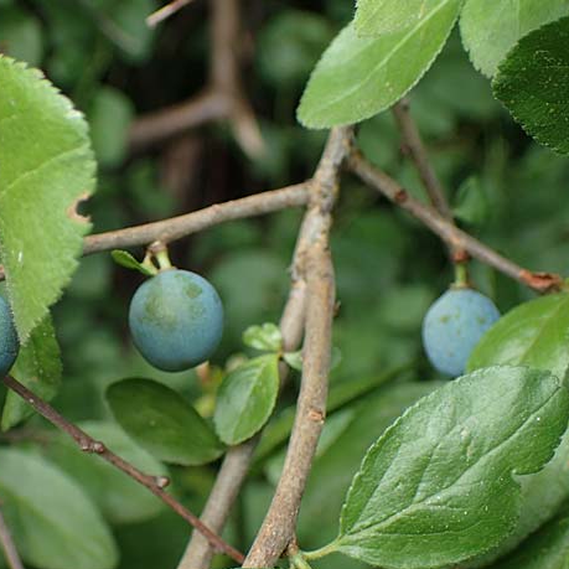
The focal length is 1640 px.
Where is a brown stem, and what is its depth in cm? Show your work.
Location: (311, 358)
Endpoints: (274, 563), (341, 128)
Apparent span = √((341 − 274)² + (563 − 128)²) = 440 px
Actual span ≈ 5.3 cm
Distance = focal length × actual span ÷ apparent span = 1640 × 5.3 ÷ 440 = 19.8 cm
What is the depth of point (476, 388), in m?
0.186
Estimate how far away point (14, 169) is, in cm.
17.0
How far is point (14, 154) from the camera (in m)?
0.170
